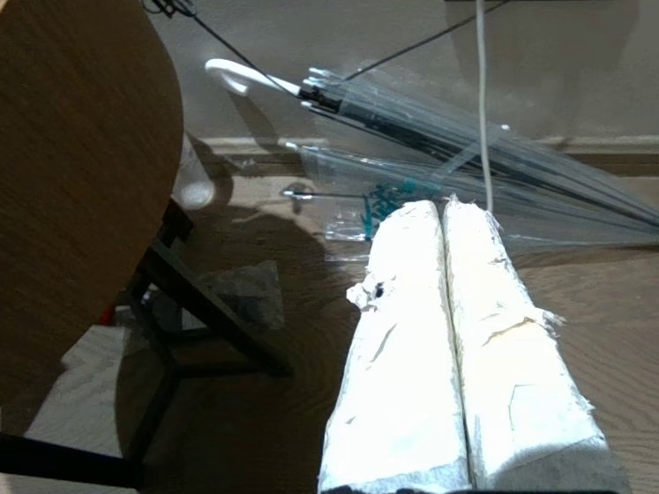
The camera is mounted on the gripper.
Looking through the camera, the surface at 318,3 is about sixty centimetres away.
The distance between the camera and the surface at 218,395 comes out to seventy-six centimetres.
Looking through the camera, the surface at 274,233 is about eighty-six centimetres away.
Between the surface at 189,113 and the surface at 287,33, the object deeper in the scene is the surface at 189,113.
The direct distance between the surface at 274,233 and the surface at 318,3 works out to thirty-five centimetres.
